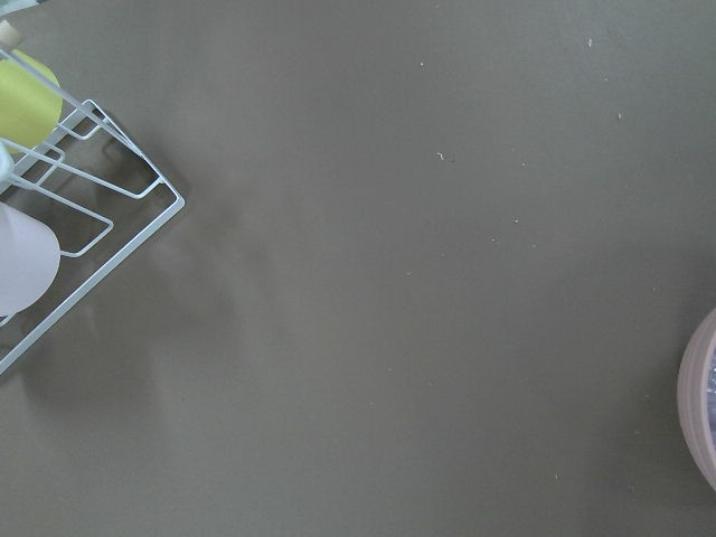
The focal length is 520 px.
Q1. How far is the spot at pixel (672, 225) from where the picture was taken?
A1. Looks like 42.1 cm.

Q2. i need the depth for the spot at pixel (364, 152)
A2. About 44.8 cm from the camera.

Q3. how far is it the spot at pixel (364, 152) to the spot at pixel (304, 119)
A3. Somewhere around 6.1 cm.

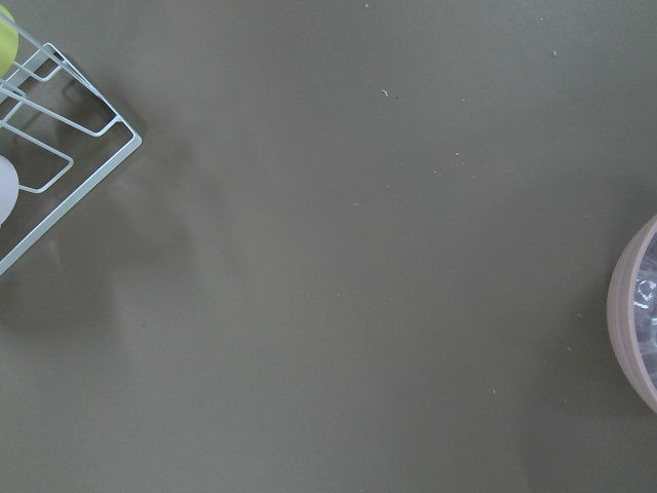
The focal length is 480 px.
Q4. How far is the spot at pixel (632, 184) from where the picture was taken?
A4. Looks like 40.5 cm.

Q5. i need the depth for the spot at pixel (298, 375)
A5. About 40.0 cm from the camera.

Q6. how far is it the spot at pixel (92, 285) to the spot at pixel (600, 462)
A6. Somewhere around 44.8 cm.

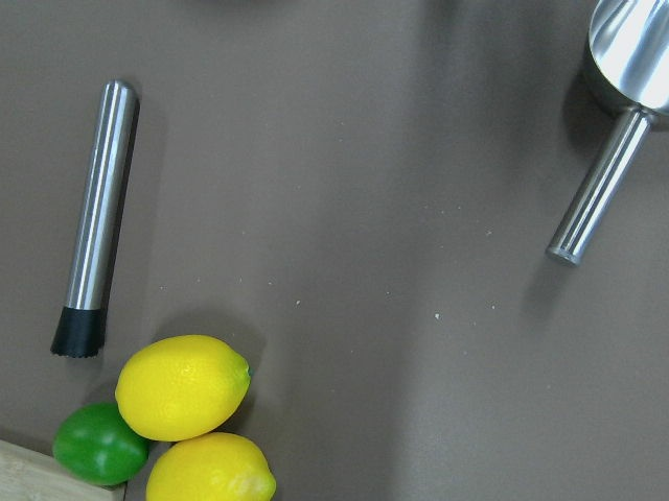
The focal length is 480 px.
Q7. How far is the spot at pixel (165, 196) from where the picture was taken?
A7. Looks like 36.8 cm.

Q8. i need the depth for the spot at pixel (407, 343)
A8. About 33.2 cm from the camera.

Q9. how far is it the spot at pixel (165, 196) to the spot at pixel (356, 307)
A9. Somewhere around 16.8 cm.

